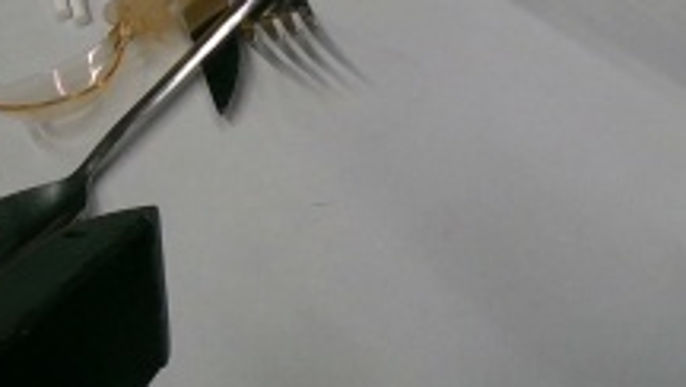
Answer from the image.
Query: From the camera's point of view, is point 335,188 or point 385,369 farther away? Answer in a sentence.
Result: Depth comparison of point 385,369 and point 335,188: the farther is point 335,188.
Query: Guess how far point 281,185 is from the lens. Round it. Answer in a sentence.
Result: From the viewpoint of this photo, point 281,185 is 18 cm away.
Query: Compute the norm of the vector from point 385,369 to point 281,185. Round it. Answer in a sentence.
Result: distance from point 385,369 to point 281,185 is roughly 6 cm
Query: Does point 382,277 or point 125,337 sit farther from the camera? Answer in a sentence.
Result: As for point 382,277 and point 125,337, the farther away is point 382,277.
